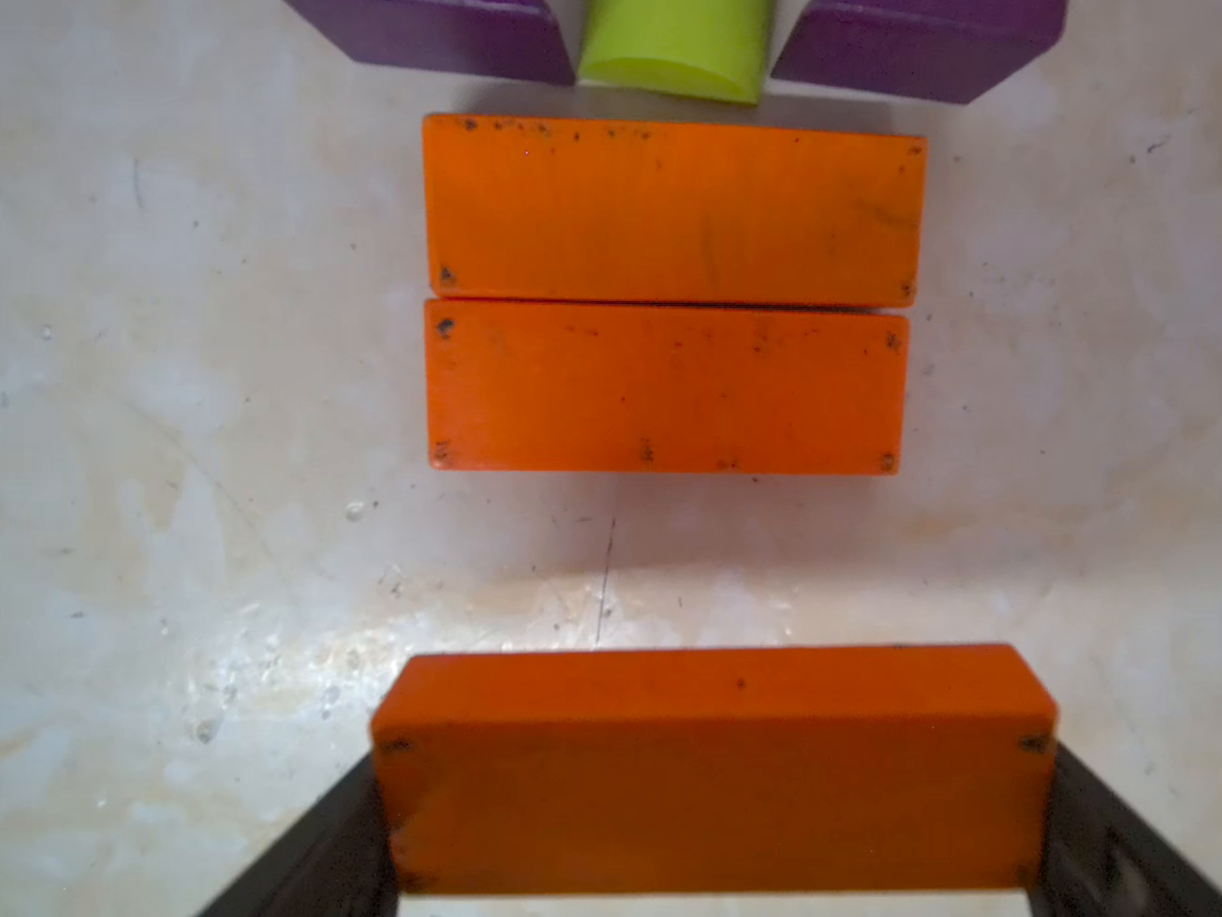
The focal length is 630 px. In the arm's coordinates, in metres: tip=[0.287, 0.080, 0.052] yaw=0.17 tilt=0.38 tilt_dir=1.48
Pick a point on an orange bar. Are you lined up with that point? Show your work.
Orange bar: at (714, 774)
Where the gripper would land: (689, 784)
Gap right in the picture: about 0.002 m
Gap up in the picture: about 0.009 m
Picture right, in the arm's axes = (cos(yaw), sin(yaw)) = (cos(0.17), sin(0.17)) = (0.986, 0.169)
Picture up, in the arm's axes = (-sin(yaw), cos(yaw)) = (-0.169, 0.986)
Move = gap right * picture right + gap up * picture up = 0.002 * (0.986, 0.169) + 0.009 * (-0.169, 0.986) = (0.000, 0.009) m
Target = tip + move = (0.287, 0.080) + (0.000, 0.009) = (0.287, 0.089) m
Distance to move = sqrt(0.000^2 + 0.009^2) = 0.009 m
Lined up (within 0.02 m)? 0.009 < 0.02, so yes
